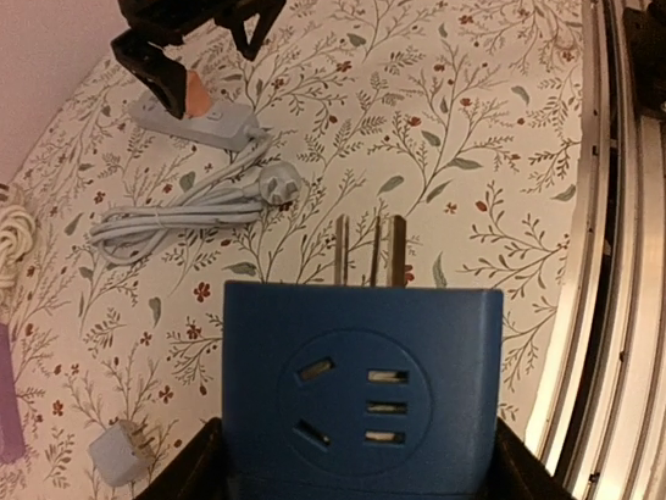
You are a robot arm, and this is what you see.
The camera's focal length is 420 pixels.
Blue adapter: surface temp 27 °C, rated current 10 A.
<question>What is the depth value of the blue cube adapter seen at x=362, y=400, in inches? Number only.</question>
<answer>3.0</answer>
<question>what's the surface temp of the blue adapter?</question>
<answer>27 °C</answer>
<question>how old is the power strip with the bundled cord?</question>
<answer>Can't tell its age from the photo.</answer>
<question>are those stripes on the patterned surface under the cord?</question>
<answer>No, it's a floral pattern.</answer>
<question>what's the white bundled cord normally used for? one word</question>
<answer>Power</answer>
